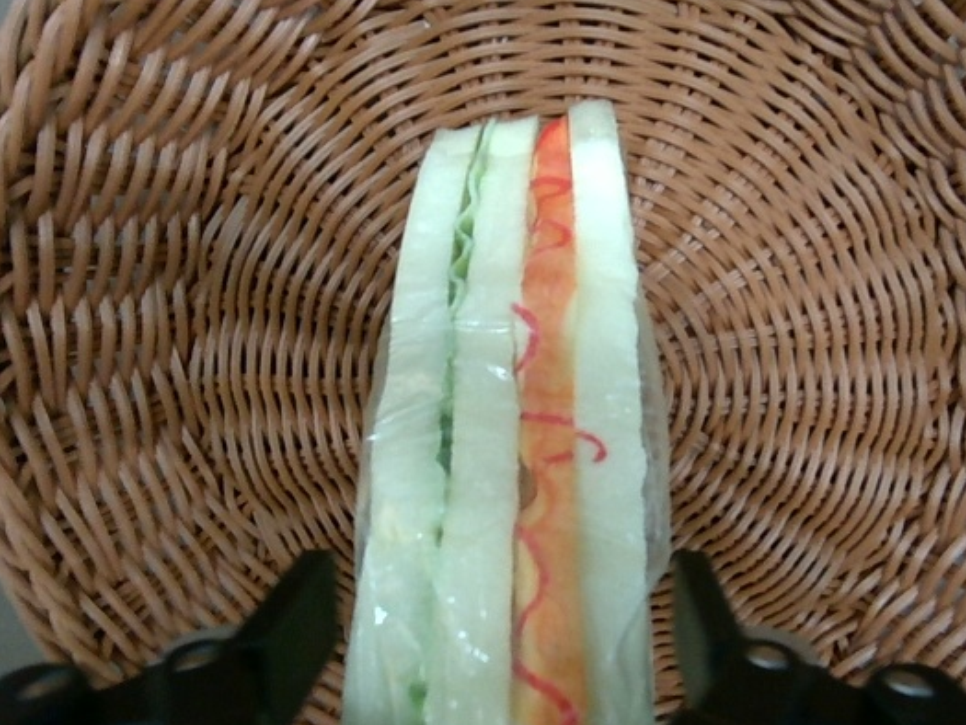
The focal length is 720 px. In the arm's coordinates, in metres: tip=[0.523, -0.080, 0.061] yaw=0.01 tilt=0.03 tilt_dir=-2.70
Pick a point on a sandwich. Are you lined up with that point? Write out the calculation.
Sandwich: at (503, 632)
Where the gripper would land: (509, 574)
Gap right in the picture ≈ 0.004 m
Gap up in the picture ≈ 0.018 m, ignoring height (the point only appears below the landing spot because of the viewpoint)
Picture right, in the arm's axes = (cos(yaw), sin(yaw)) = (cos(0.01), sin(0.01)) = (1.000, 0.010)
Picture up, in the arm's axes = (-sin(yaw), cos(yaw)) = (-0.010, 1.000)
Move = gap right × picture right + gap up × picture up = 0.004 × (1.000, 0.010) + 0.018 × (-0.010, 1.000) = (0.004, 0.018) m
Target = tip + move = (0.523, -0.080) + (0.004, 0.018) = (0.527, -0.062) m
Length of the move = √(0.004² + 0.018²) = 0.018 m
Lined up (within 0.02 m)? 0.018 < 0.02, so yes
